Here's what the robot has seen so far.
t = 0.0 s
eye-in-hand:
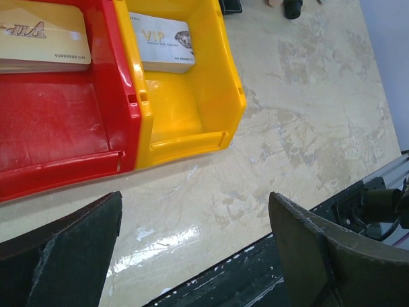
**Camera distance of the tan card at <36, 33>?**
22.9 centimetres

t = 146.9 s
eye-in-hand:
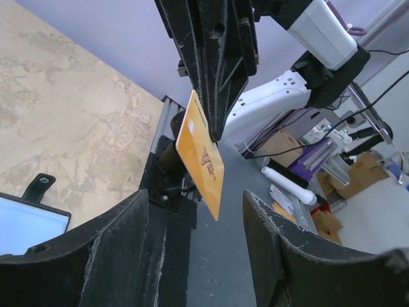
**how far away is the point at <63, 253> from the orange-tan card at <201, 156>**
11.8 centimetres

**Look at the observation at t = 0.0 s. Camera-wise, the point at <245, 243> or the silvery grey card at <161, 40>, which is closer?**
The silvery grey card at <161, 40>

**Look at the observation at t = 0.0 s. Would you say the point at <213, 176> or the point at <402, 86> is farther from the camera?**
The point at <402, 86>

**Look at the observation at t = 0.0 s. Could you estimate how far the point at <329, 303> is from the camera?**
7.6 centimetres

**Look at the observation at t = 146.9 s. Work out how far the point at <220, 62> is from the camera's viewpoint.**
19.5 centimetres

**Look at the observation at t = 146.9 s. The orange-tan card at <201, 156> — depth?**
17.8 centimetres

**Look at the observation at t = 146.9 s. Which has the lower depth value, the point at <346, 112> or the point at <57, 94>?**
The point at <57, 94>

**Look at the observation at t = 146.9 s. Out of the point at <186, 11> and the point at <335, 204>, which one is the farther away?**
The point at <335, 204>

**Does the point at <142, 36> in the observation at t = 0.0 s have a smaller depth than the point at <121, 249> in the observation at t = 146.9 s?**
No

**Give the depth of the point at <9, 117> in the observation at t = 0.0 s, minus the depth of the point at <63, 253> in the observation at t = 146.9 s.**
16.2 centimetres

